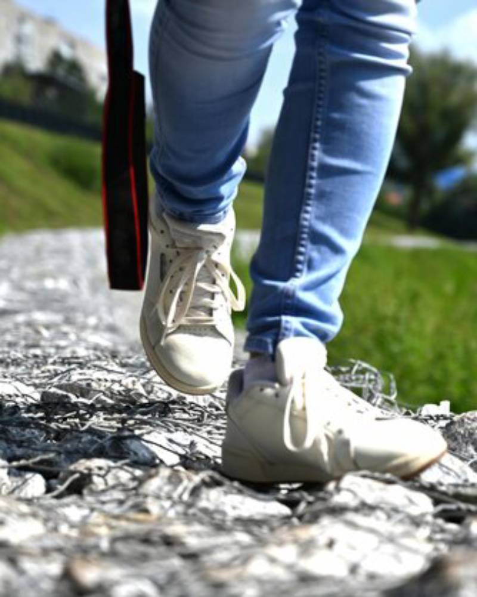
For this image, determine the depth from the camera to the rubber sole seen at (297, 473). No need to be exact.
6 feet
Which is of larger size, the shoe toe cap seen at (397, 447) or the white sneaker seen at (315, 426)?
the white sneaker
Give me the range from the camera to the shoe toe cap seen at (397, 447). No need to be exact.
6 feet
